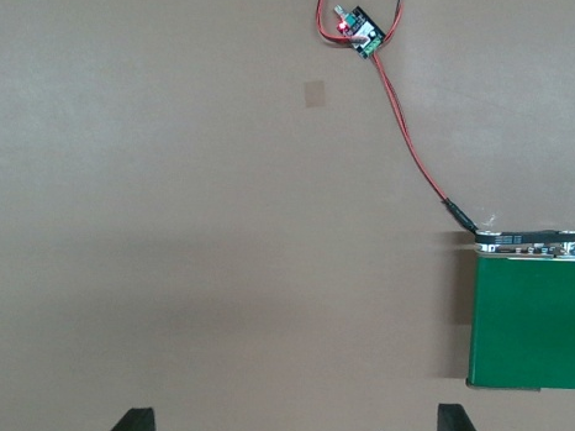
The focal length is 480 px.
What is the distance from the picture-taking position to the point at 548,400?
573 millimetres

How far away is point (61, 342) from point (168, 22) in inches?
16.74

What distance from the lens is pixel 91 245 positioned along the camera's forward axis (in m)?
0.622

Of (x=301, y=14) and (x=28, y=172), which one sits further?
(x=28, y=172)

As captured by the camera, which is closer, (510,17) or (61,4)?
(510,17)

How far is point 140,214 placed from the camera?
611 millimetres

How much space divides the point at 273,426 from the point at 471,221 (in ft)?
1.205

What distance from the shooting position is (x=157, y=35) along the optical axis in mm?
586

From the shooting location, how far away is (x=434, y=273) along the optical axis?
575 millimetres

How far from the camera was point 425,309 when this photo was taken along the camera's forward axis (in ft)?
1.906

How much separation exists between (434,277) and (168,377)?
0.367 m

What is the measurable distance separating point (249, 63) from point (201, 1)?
0.292 ft

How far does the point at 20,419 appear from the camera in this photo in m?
0.659

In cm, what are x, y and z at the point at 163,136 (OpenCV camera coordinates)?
(-14.8, -9.5, 59.8)

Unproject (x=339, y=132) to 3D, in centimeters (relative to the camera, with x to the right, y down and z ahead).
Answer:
(6.3, -9.8, 57.2)

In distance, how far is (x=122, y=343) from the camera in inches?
24.84

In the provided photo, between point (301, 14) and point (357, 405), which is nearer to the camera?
point (301, 14)

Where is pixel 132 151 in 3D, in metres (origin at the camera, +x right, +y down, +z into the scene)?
(-0.187, -0.078, 0.604)

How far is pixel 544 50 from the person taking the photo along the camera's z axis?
53.4 centimetres

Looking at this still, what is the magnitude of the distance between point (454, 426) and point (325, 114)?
48.0 cm

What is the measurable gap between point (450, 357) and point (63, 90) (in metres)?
0.580
